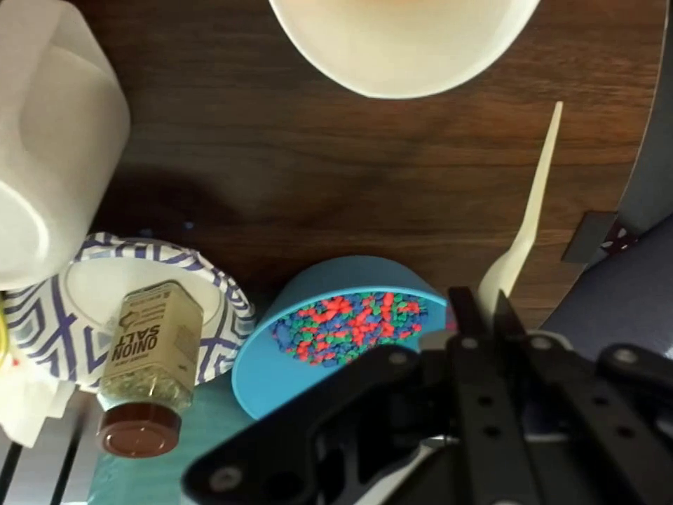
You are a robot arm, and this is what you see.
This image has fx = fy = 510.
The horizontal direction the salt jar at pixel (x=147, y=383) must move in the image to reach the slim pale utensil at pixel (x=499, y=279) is right.
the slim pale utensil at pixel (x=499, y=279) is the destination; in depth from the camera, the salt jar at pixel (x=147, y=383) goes closer
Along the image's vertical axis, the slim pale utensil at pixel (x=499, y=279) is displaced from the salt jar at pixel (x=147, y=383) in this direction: up.
